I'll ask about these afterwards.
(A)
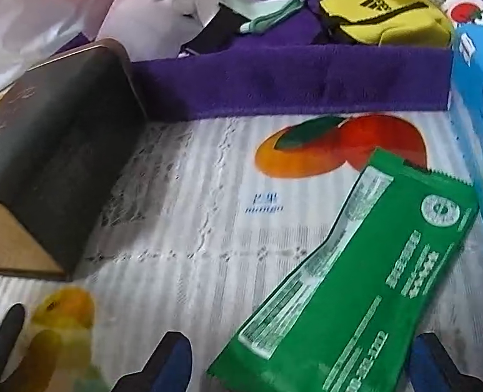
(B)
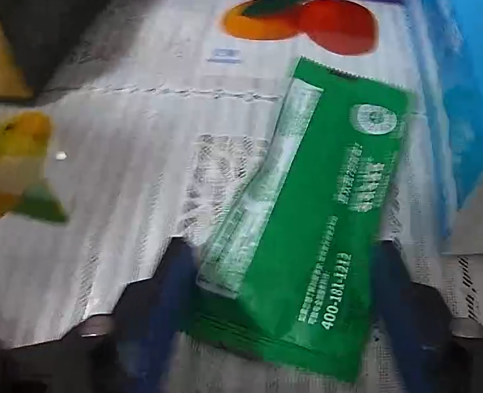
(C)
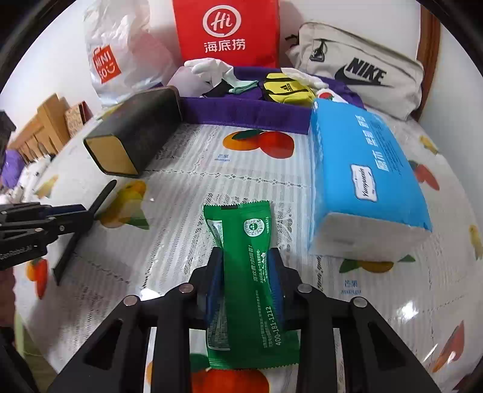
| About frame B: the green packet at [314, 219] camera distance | 0.130 m |
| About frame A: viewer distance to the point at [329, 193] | 0.166 m |
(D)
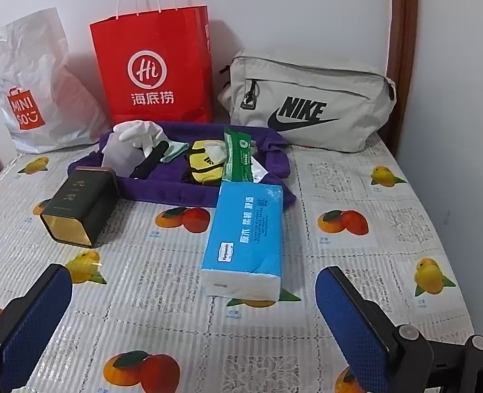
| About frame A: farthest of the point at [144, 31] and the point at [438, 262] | the point at [144, 31] |
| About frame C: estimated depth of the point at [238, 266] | 0.120 m |
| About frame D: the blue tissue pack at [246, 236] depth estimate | 0.341 m |
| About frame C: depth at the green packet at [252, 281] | 0.114 m |
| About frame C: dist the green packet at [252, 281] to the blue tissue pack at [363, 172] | 0.099 m |
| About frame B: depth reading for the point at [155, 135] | 0.161 m |
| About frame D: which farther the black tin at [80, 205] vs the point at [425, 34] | the point at [425, 34] |
